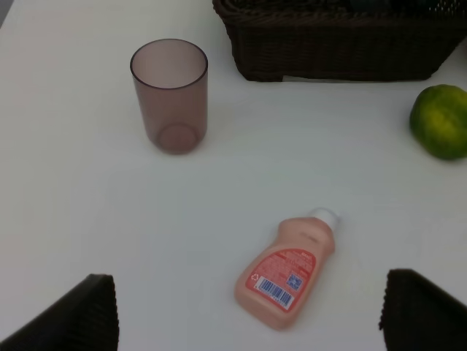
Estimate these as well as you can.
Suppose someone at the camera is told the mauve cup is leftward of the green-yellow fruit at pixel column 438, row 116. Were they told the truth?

yes

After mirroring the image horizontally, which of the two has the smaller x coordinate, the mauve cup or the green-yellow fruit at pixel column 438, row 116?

the green-yellow fruit

